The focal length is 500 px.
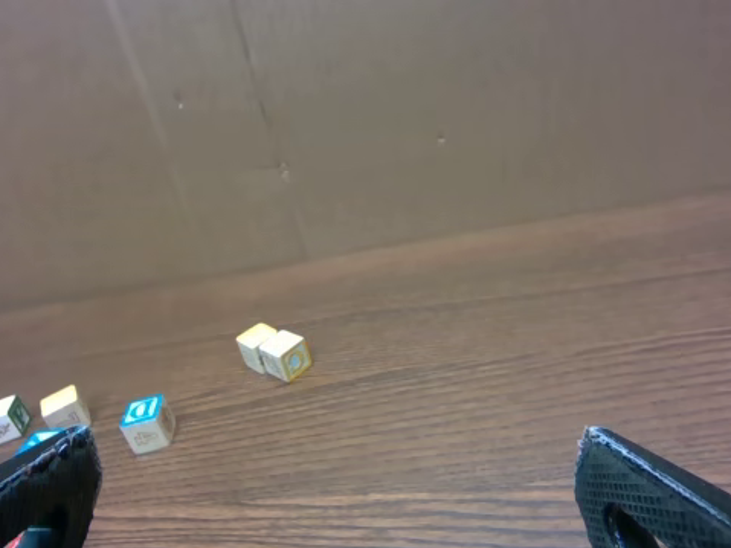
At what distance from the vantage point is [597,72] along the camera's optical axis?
0.525 meters

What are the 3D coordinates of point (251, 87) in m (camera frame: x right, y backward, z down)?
(-0.133, -0.562, -0.215)

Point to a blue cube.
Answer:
(145, 423)

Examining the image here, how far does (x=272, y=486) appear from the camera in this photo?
0.329 meters

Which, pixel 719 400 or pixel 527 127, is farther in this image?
pixel 527 127

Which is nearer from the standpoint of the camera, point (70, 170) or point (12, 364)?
point (12, 364)

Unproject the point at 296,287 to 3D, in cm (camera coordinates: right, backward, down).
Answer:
(-8.3, -58.7, 1.6)

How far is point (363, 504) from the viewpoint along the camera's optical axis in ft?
0.990

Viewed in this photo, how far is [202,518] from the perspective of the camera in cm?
31.6

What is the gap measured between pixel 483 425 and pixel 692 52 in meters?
0.440

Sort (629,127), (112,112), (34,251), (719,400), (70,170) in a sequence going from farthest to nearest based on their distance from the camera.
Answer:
1. (34,251)
2. (70,170)
3. (112,112)
4. (629,127)
5. (719,400)

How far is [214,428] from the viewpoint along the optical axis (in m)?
0.393

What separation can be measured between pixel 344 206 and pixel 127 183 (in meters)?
0.288

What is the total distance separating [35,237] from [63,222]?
0.058 metres

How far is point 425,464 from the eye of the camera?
0.320m

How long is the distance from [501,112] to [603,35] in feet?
0.386

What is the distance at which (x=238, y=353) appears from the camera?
484mm

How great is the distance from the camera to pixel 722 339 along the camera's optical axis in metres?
0.363
